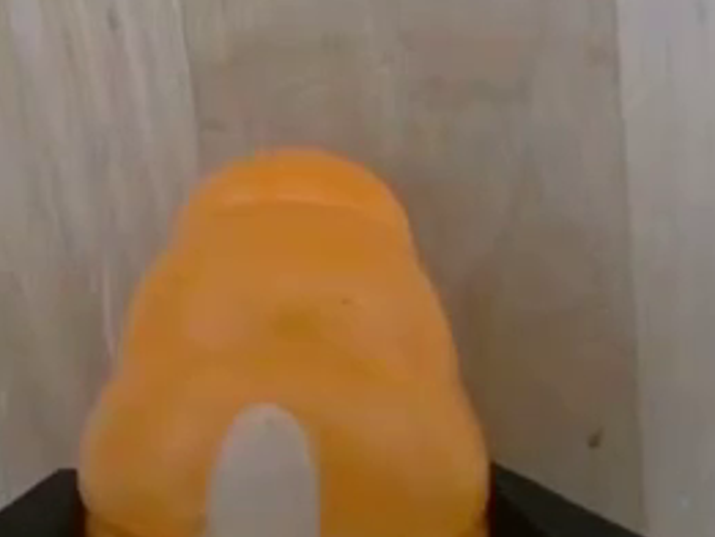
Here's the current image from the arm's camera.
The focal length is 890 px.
Between the spot at column 439, row 412 and the spot at column 584, row 500, the more distant from the lens is the spot at column 584, row 500.
Of the two, the spot at column 102, row 412 and the spot at column 554, row 228, the farther is the spot at column 554, row 228.
Going straight from the spot at column 146, row 434 to the spot at column 584, row 500 covers 5 centimeters.
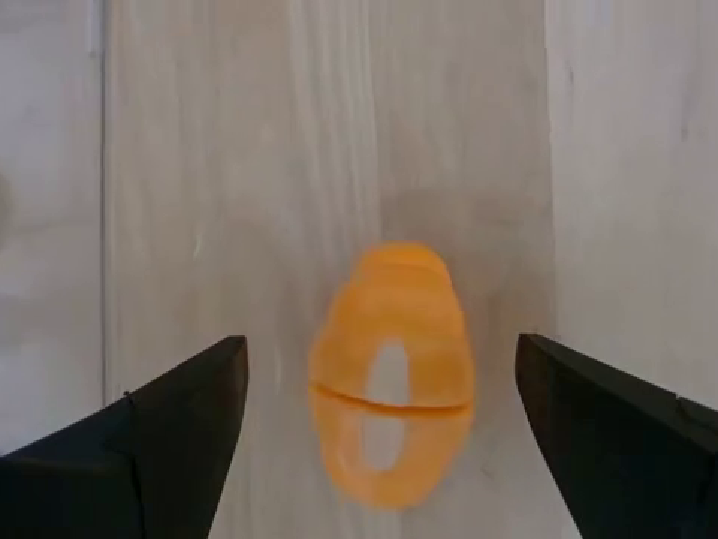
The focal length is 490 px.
Between the spot at column 636, row 484 and the spot at column 241, row 104, the more distant from the lens is the spot at column 241, row 104.
Going straight from the spot at column 241, row 104 to the spot at column 21, row 268 covers 9 centimeters.
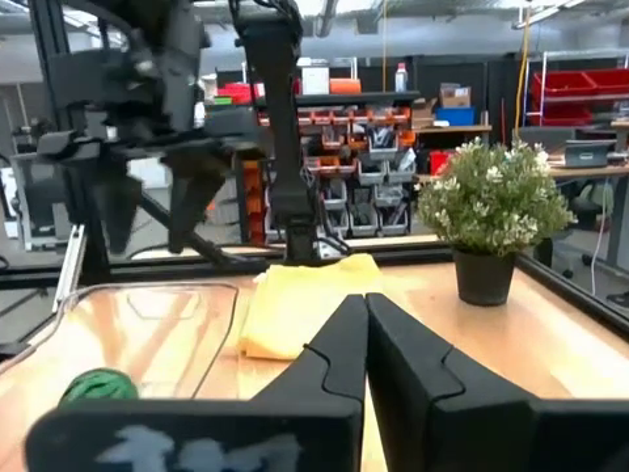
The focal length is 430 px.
Between the spot at column 381, row 190 and the spot at column 624, row 146, the more distant from the lens is the spot at column 624, row 146.
Going straight from the spot at column 381, row 190 to the spot at column 451, row 190 covers 172 centimeters.
